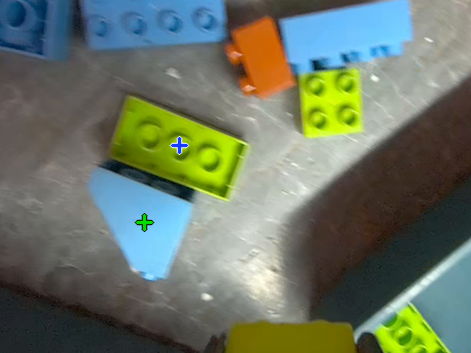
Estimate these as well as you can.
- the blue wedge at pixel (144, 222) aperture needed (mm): 40
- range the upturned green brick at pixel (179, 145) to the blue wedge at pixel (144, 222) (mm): 40
